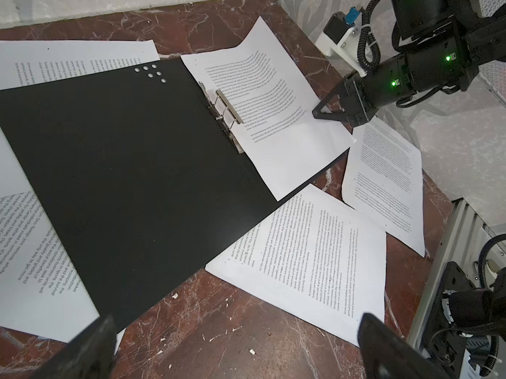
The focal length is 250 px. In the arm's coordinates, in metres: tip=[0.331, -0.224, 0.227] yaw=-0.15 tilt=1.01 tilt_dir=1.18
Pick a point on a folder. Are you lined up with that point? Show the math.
Folder: at (151, 192)
Where the gripper would land if it went straight down: (165, 332)
Gap right in the image ≈ -0.037 m
Gap up in the image ≈ 0.152 m
Image right, in the arm's axes = (cos(yaw), sin(yaw)) = (cos(-0.15), sin(-0.15)) = (0.989, -0.149)
Image up, in the arm's axes = (-sin(yaw), cos(yaw)) = (0.149, 0.989)
Move = gap right × image right + gap up × image up = -0.037 × (0.989, -0.149) + 0.152 × (0.149, 0.989) = (-0.014, 0.156) m
New position = tip + move = (0.331, -0.224) + (-0.014, 0.156) = (0.317, -0.068) m
Distance to move = √((-0.014)² + 0.156²) = 0.157 m
Lined up (within 0.02 m)? 0.157 ≥ 0.02, so no
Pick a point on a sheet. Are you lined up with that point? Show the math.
Sheet: at (290, 144)
Where the gripper would land if it went straight down: (165, 332)
Gap right in the image ≈ 0.191 m
Gap up in the image ≈ 0.289 m
Image right, in the arm's axes = (cos(yaw), sin(yaw)) = (cos(-0.15), sin(-0.15)) = (0.989, -0.149)
Image up, in the arm's axes = (-sin(yaw), cos(yaw)) = (0.149, 0.989)
Move = gap right × image right + gap up × image up = 0.191 × (0.989, -0.149) + 0.289 × (0.149, 0.989) = (0.232, 0.257) m
New position = tip + move = (0.331, -0.224) + (0.232, 0.257) = (0.563, 0.033) m
Distance to move = √(0.232² + 0.257²) = 0.346 m
Lined up (within 0.02 m)? 0.346 ≥ 0.02, so no
